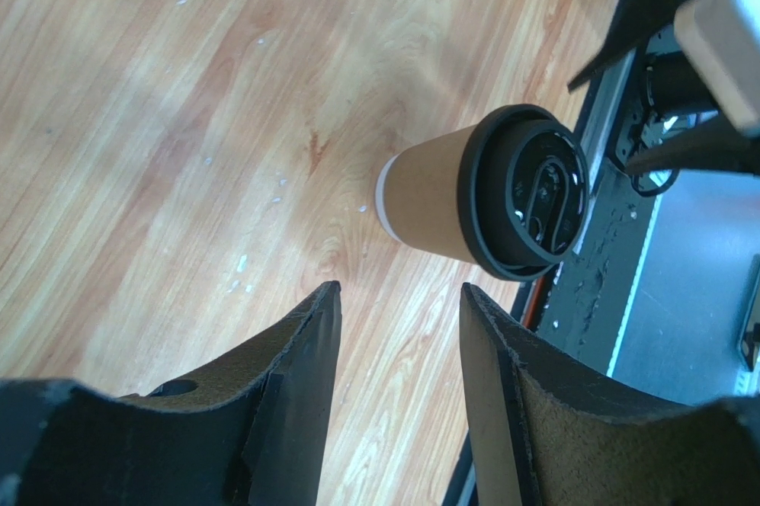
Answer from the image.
Is the black sip lid left of the robot's gripper in this frame? -> no
If the cup is moved to line up with the still gripper, must that move be to the right? -> no
